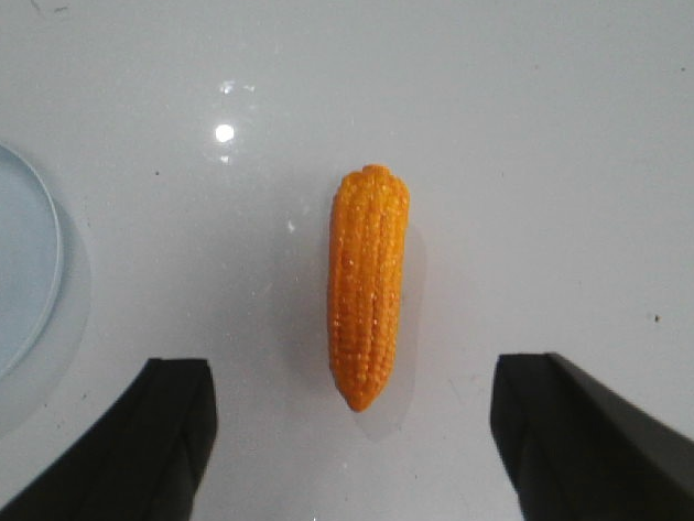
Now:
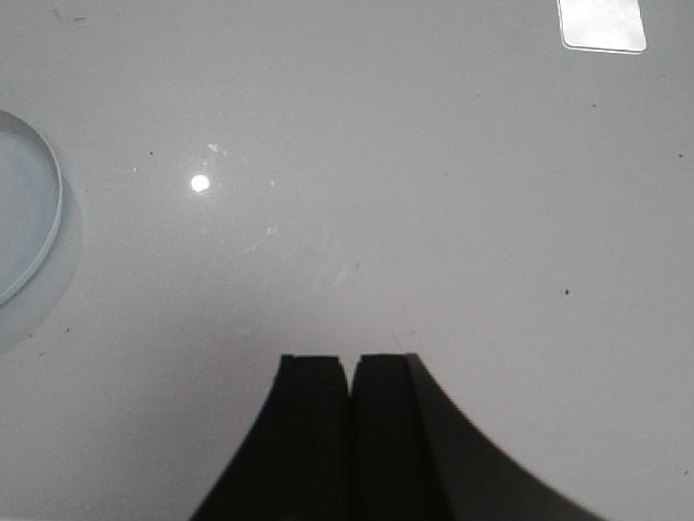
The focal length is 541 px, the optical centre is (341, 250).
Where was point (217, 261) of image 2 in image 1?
[244, 303]
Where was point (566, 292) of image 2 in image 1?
[656, 318]
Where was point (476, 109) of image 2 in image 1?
[540, 88]
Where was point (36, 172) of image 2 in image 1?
[32, 207]
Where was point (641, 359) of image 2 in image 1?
out of view
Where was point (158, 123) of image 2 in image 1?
[162, 136]
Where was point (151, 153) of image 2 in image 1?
[158, 174]
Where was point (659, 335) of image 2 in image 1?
out of view
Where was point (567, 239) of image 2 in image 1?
[660, 251]
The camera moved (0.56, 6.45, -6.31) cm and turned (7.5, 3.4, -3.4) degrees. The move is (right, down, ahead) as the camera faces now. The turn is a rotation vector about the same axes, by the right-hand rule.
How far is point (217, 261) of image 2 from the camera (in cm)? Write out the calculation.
Match in image 1: (244, 303)
Lens distortion: small
Corrected for the turn = (244, 303) rotated by (-7.5, -3.4, 3.4) degrees = (203, 370)
Shift in y = 370 - 261 = 109 px
Pixels from centre = 370 - 250 = 120 px
Depth = (focal length * move down - pixels from centre * move ahead) / shift = (541 * 6.45 - 120 * (-6.31)) / 109 = (3489.45 - (-757.2)) / 109 = 4246.65 / 109 = 39.0 cm
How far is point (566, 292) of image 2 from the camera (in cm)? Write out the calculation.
Match in image 1: (656, 318)
Lens distortion: small
Corrected for the turn = (656, 318) rotated by (-7.5, -3.4, 3.4) degrees = (616, 406)
Shift in y = 406 - 292 = 114 px
Pixels from centre = 406 - 250 = 156 px
Depth = (focal length * move down - pixels from centre * move ahead) / shift = (541 * 6.45 - 156 * (-6.31)) / 114 = (3489.45 - (-984.36)) / 114 = 4473.81 / 114 = 39.2 cm
